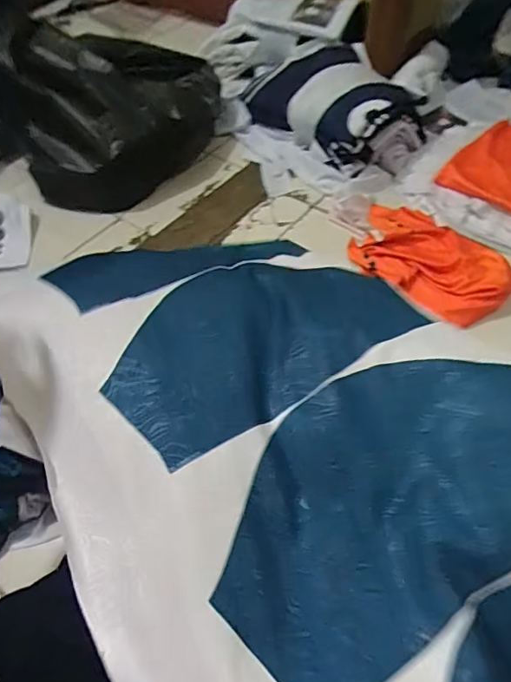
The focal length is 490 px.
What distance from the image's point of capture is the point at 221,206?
1.11 metres

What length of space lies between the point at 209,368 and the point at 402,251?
20.67 inches

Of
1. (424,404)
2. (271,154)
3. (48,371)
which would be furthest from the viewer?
(271,154)

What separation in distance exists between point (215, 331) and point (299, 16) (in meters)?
1.19

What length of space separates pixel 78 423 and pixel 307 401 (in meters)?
0.28

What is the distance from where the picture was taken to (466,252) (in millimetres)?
944

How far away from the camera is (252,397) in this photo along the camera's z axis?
23.42 inches

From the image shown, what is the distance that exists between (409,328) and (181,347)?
295mm

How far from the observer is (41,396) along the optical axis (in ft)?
2.03

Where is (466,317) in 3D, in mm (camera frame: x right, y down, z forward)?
(368, -40, 875)

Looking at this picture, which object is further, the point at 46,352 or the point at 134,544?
the point at 46,352

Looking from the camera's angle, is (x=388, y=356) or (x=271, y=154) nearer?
(x=388, y=356)

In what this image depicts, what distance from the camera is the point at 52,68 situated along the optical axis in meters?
1.08

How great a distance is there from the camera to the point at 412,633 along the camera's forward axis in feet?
1.44

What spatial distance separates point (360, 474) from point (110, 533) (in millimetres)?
279

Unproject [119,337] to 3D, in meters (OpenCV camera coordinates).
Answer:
(-0.181, -0.003, 0.644)

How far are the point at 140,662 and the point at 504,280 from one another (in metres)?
0.82

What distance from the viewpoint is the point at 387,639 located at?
43.8cm

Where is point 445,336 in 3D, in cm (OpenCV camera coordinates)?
(23.3, -0.4, 61.2)

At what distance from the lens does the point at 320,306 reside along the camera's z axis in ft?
2.29

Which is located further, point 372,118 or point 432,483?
point 372,118

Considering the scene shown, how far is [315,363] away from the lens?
622mm

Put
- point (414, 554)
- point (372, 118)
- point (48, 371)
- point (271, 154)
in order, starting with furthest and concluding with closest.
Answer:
1. point (271, 154)
2. point (372, 118)
3. point (48, 371)
4. point (414, 554)
